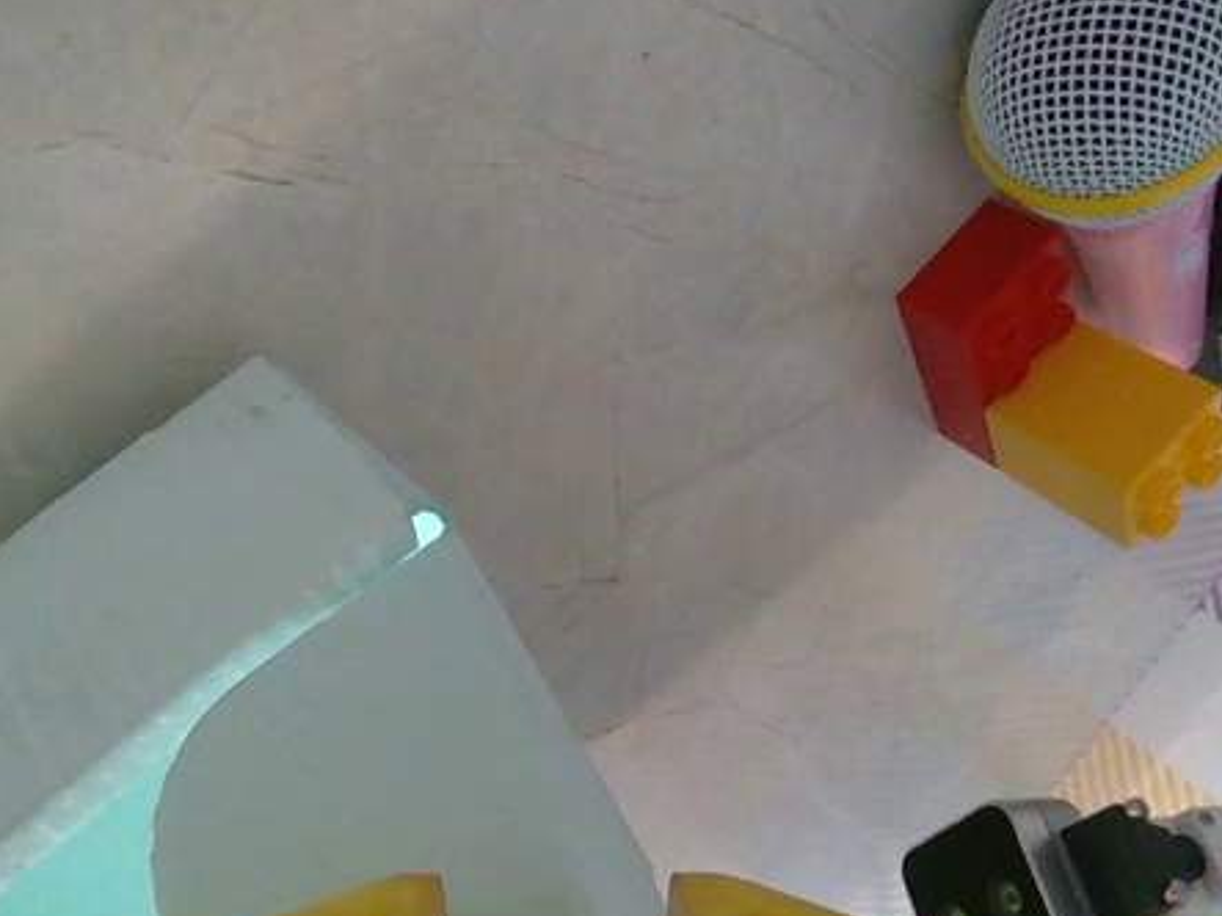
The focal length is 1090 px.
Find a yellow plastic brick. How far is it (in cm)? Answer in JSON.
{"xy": [1110, 431], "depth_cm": 24.1}
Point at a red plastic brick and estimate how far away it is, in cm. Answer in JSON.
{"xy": [983, 307], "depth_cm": 23.4}
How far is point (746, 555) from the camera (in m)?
0.270
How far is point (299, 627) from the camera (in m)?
0.133
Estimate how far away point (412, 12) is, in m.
0.141
